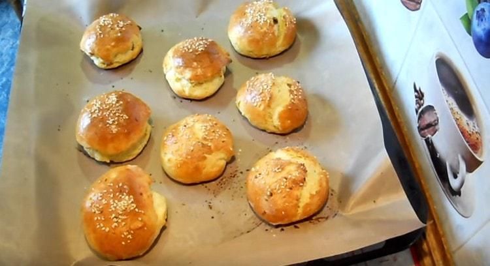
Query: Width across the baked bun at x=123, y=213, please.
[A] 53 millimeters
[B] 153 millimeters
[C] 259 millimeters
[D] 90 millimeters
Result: D
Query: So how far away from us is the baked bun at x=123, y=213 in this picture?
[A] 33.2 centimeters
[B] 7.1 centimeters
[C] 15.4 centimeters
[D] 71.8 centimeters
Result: D
